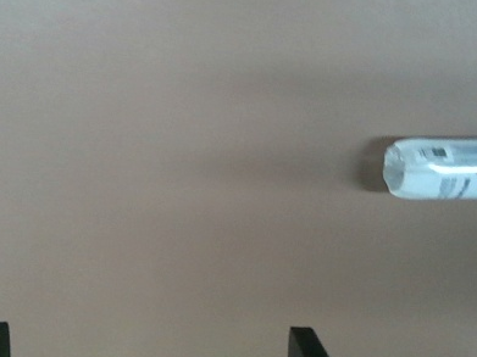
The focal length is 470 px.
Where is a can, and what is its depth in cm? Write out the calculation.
Pixel: (475, 169)
Opposite edges: (473, 138), (473, 199)
Span in pixels = 199 − 138 = 61 px
True span ≈ 7.4 cm
Distance = focal length × true span ÷ span in pixels = 470 × 7.4 ÷ 61 = 57.0 cm
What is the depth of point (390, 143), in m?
0.615
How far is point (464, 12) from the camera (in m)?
0.564
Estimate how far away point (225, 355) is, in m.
0.714
